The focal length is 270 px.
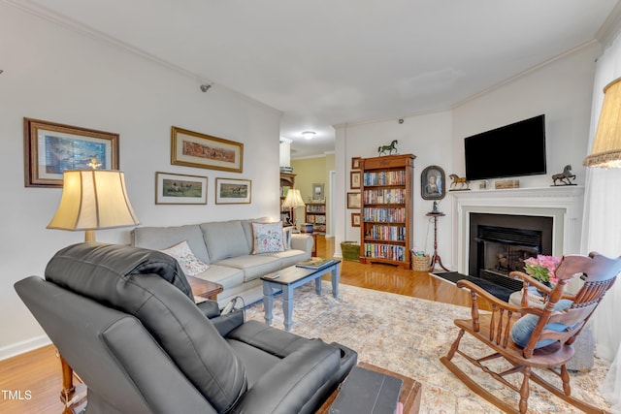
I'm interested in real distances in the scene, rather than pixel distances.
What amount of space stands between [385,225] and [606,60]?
3.30 metres

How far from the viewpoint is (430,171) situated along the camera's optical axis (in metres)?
4.59

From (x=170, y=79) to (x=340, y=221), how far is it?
375 centimetres

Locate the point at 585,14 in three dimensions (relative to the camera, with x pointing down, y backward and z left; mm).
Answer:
(-1567, -2203, -2233)

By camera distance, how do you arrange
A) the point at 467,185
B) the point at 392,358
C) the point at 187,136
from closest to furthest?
the point at 392,358 < the point at 187,136 < the point at 467,185

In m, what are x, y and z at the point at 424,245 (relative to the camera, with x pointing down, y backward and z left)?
(0.68, -4.74, -1.99)

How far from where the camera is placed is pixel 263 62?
118 inches

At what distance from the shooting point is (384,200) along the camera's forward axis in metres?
4.86

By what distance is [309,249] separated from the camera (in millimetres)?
3807

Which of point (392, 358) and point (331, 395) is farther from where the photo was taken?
point (392, 358)

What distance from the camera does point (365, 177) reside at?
4.99 m

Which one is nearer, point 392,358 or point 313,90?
point 392,358

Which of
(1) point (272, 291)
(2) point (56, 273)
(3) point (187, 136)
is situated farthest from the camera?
(3) point (187, 136)

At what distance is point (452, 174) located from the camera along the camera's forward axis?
4.42 meters

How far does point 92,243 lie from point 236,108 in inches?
132

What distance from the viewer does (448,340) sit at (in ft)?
7.37

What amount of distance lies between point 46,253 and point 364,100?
405cm

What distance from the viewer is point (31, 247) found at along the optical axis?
2.15 m

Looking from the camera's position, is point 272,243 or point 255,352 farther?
point 272,243

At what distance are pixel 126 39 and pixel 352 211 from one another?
4.24 m

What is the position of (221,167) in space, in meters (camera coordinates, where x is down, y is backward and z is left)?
(-0.54, -3.71, 1.21)

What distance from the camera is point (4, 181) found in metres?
2.02

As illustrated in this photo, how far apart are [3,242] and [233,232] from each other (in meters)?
1.96
